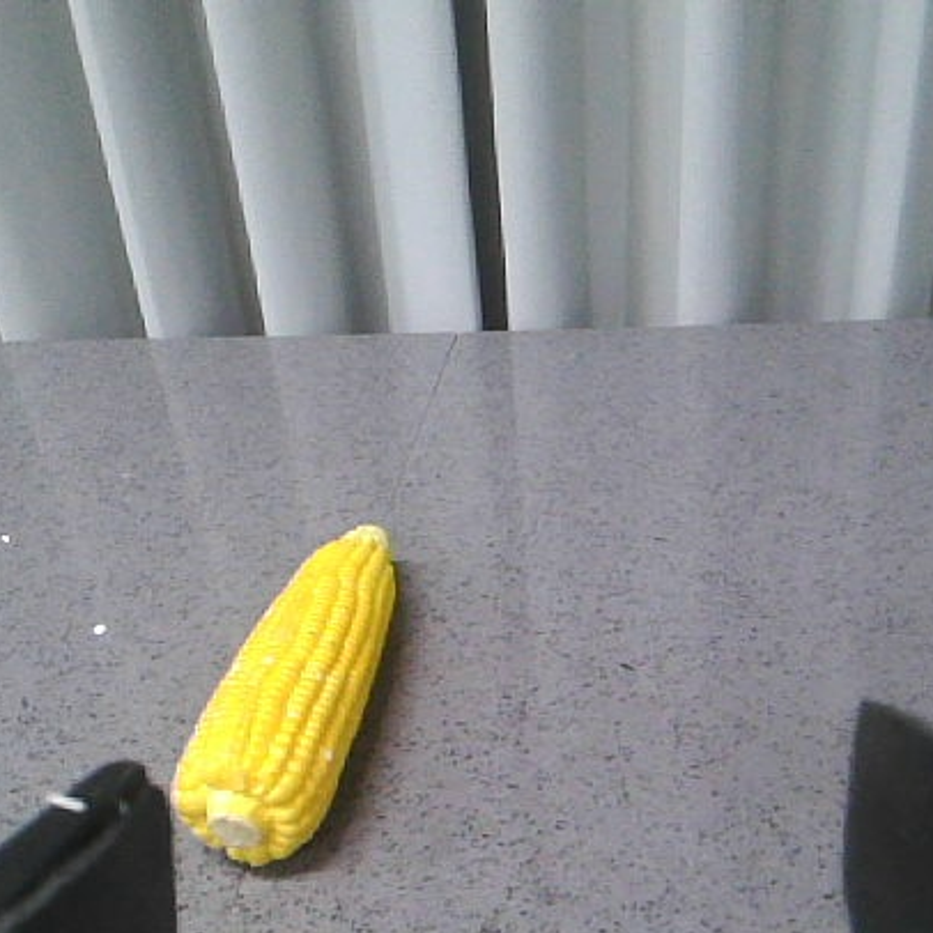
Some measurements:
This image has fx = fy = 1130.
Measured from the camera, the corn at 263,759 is 36 cm away.
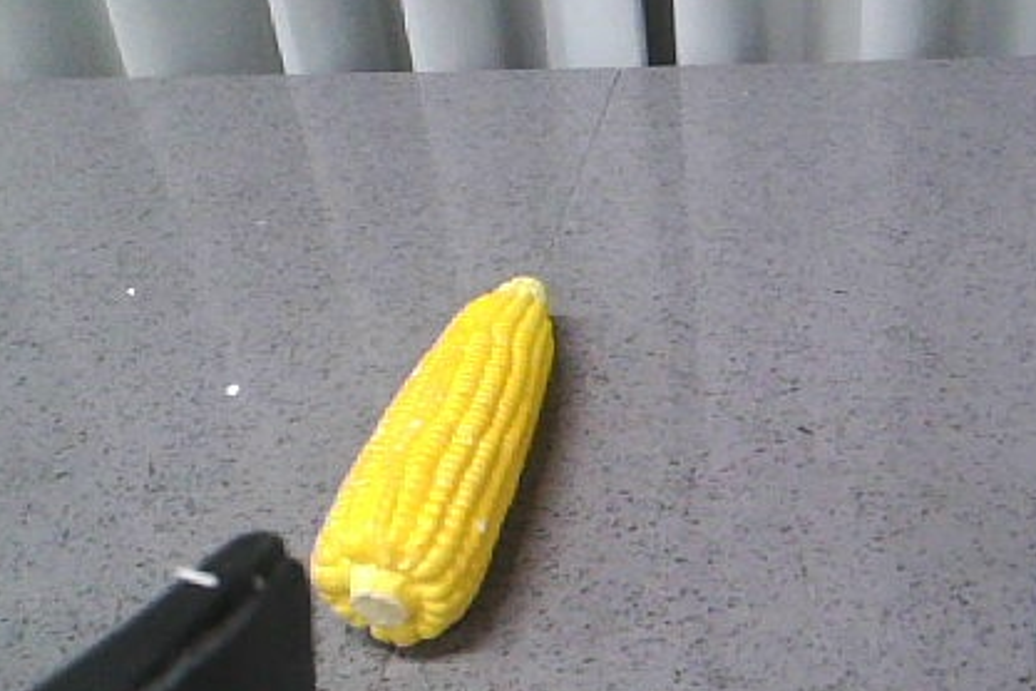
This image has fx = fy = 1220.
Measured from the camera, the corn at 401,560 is 35 cm away.
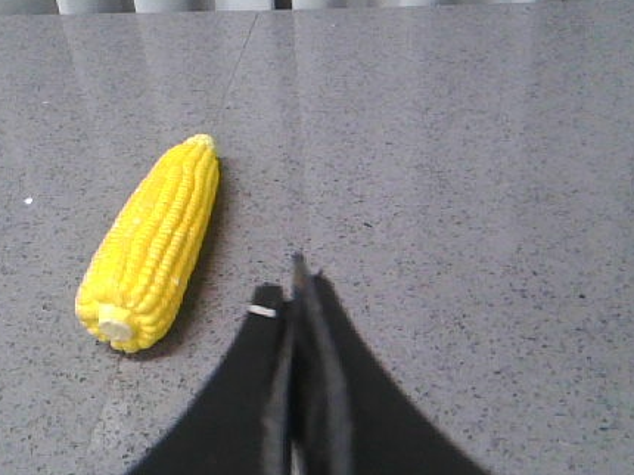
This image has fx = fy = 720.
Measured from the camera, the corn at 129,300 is 35 cm away.
